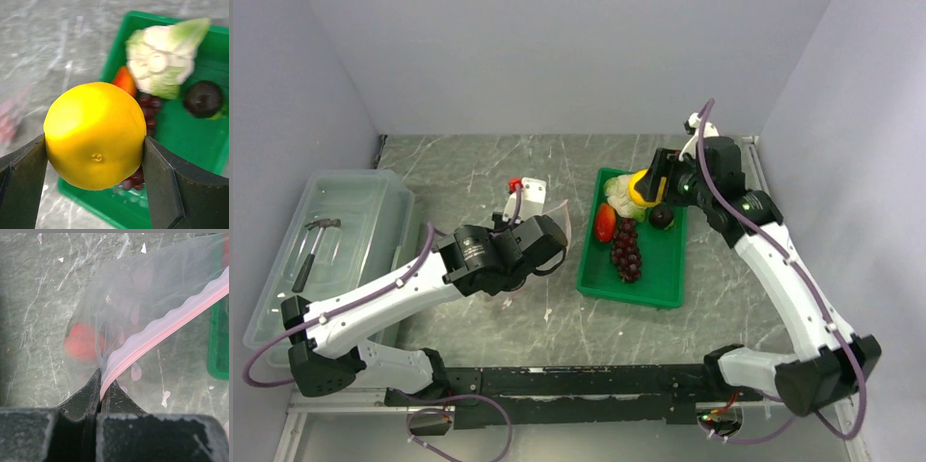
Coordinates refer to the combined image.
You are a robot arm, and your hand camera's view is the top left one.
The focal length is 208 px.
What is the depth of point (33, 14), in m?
0.556
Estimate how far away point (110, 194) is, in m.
0.418
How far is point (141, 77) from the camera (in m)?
0.360
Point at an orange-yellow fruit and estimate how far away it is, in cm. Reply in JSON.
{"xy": [89, 119], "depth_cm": 12.4}
